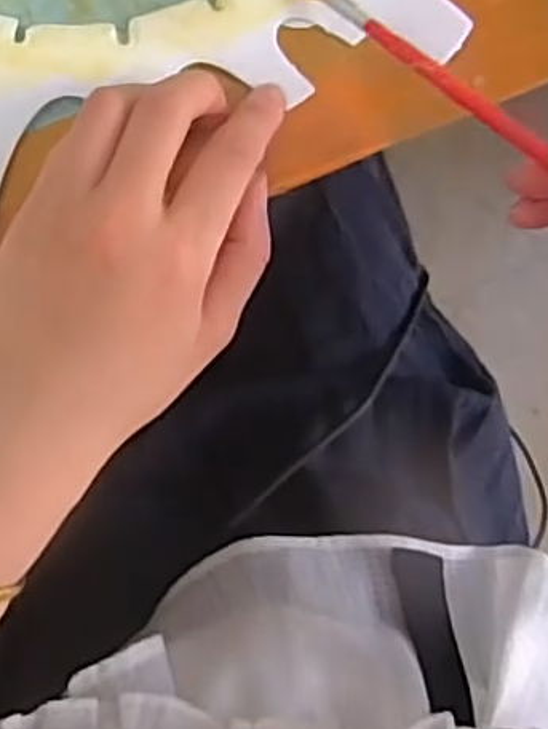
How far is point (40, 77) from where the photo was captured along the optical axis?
300 mm

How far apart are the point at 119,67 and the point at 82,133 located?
46 mm

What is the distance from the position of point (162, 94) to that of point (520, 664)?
321 mm

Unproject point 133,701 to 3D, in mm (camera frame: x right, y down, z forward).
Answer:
(-57, 128, 379)

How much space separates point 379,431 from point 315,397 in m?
0.039

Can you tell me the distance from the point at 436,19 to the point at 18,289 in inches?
7.13

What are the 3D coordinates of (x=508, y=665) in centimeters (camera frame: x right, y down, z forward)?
(10.3, 13.1, 45.7)

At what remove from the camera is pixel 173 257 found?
0.274 metres

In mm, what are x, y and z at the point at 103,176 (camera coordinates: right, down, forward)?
(-54, -59, 271)

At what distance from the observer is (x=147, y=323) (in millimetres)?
278

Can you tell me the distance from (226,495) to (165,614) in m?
0.095

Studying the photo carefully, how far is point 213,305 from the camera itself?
11.86 inches

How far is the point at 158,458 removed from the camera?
20.57 inches

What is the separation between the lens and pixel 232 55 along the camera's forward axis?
31.0 cm

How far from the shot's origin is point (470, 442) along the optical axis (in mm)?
517

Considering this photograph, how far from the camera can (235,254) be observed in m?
0.302

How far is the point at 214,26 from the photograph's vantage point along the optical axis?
1.016 ft
